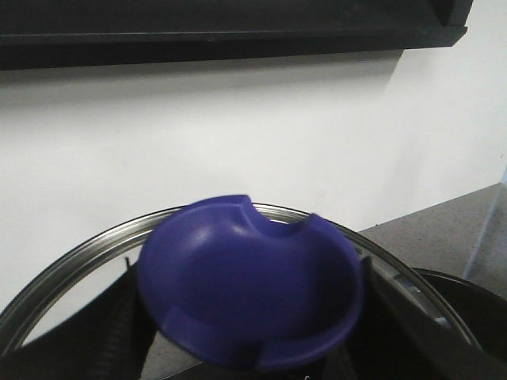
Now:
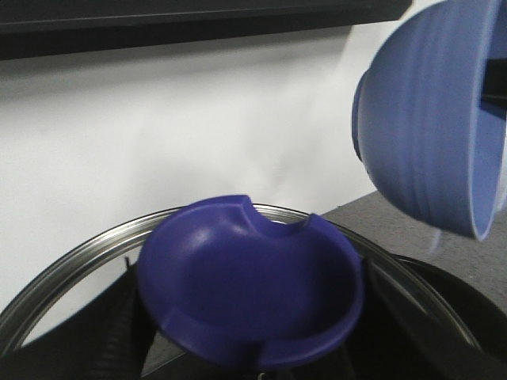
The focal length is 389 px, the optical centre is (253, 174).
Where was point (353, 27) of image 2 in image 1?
[405, 51]
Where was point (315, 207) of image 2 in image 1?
[355, 223]
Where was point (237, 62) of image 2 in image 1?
[292, 80]
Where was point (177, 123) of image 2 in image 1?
[233, 135]
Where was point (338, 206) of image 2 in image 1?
[376, 224]
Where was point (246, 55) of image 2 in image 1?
[301, 74]
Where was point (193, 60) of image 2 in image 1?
[253, 77]
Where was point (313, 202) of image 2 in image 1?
[352, 218]
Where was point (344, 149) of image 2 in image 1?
[386, 168]
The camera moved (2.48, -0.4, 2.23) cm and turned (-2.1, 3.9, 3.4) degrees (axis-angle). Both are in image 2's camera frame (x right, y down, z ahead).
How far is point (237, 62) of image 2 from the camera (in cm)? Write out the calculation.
Same point in image 1: (292, 80)
Lens distortion: small
Corrected for the turn = (292, 80) rotated by (2.1, -3.9, -3.4) degrees = (260, 64)
Shift in x = 260 - 237 = 23 px
Pixels from centre = 260 - 253 = 7 px
Depth = (focal length * move right - pixels from centre * move ahead) / shift = (389 * 2.48 - 7 * 2.23) / 23 = (964.72 - 15.61) / 23 = 949.11 / 23 = 41.3 cm
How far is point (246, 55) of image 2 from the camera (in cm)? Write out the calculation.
Same point in image 1: (301, 74)
Lens distortion: small
Corrected for the turn = (301, 74) rotated by (2.1, -3.9, -3.4) degrees = (268, 57)
Shift in x = 268 - 246 = 22 px
Pixels from centre = 268 - 253 = 15 px
Depth = (focal length * move right - pixels from centre * move ahead) / shift = (389 * 2.48 - 15 * 2.23) / 22 = (964.72 - 33.45) / 22 = 931.27 / 22 = 42.3 cm
